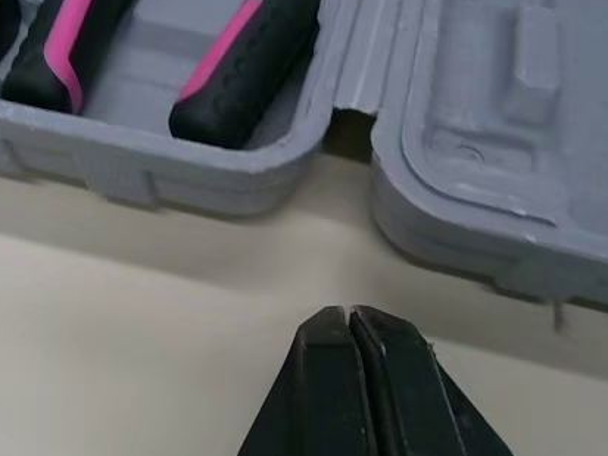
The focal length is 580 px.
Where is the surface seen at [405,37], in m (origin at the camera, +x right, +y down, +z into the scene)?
(0.019, -0.036, 0.112)

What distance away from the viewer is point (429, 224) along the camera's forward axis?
9.2cm

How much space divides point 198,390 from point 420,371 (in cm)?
3.9

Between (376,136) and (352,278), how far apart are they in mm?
26

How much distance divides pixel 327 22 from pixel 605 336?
0.08m

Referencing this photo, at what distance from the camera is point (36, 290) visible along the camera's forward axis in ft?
0.33

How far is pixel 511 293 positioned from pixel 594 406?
2.3cm

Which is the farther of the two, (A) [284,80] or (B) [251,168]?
(A) [284,80]

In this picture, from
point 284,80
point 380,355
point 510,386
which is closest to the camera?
point 380,355

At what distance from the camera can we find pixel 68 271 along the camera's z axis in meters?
0.10

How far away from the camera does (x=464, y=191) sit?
90 millimetres

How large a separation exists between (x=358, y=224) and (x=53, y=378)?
0.196 ft

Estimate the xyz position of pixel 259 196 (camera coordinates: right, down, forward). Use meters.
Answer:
(-0.007, -0.005, 0.097)

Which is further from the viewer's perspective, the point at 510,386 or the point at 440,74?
the point at 440,74

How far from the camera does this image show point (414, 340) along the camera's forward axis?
83mm

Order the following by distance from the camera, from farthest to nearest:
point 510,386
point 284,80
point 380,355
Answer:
point 284,80 → point 510,386 → point 380,355

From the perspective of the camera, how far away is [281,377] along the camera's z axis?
3.26 inches

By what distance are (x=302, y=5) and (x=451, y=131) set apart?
0.128 ft

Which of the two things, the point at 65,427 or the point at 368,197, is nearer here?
the point at 65,427

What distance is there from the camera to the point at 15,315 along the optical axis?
9.8 cm

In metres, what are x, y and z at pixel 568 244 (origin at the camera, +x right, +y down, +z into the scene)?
(0.039, 0.003, 0.086)

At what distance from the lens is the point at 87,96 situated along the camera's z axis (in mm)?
115

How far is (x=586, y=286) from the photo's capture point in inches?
3.69
